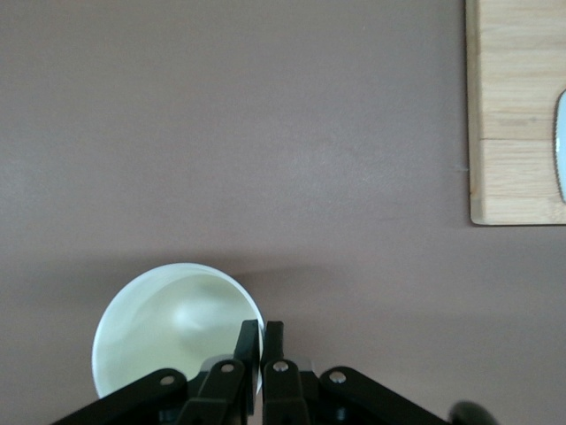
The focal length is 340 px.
1. Please report the distance between the lens and the cup at x=168, y=324. In mm, please.
199 mm
2. What's the depth of the spot at pixel x=317, y=158 in this frame? In mm, please.
227 mm
3. Estimate depth: the spot at pixel x=34, y=335. In mm, please.
220 mm
